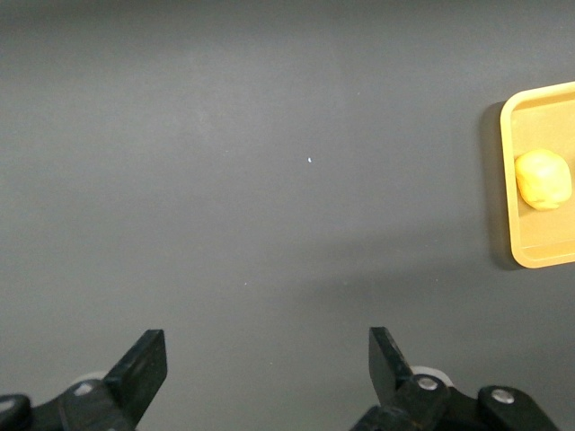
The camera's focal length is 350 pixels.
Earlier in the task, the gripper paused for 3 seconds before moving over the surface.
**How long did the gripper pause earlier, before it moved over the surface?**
It paused for 3 seconds.

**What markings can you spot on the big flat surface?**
A few tiny pale specks

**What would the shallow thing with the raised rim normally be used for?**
Holding or carrying small items

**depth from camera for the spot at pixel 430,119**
51.9 cm.

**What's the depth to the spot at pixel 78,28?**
49.6 cm.

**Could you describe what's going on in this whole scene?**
A mostly empty gray surface is seen from above, with a yellow tray partly in view on the right holding a rounded, lumpy yellow object. Two black gripper fingers with silver screws reach in from the bottom edge.

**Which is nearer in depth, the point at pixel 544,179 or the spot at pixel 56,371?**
The point at pixel 544,179.

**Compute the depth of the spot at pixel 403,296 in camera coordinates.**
56.3 cm.

